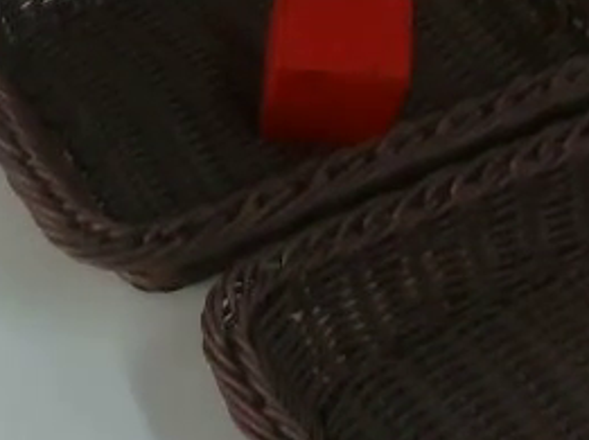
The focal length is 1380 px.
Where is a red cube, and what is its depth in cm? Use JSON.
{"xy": [335, 53], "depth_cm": 51.1}
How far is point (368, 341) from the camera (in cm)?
49.5
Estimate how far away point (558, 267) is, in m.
0.515
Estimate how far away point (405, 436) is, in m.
0.481
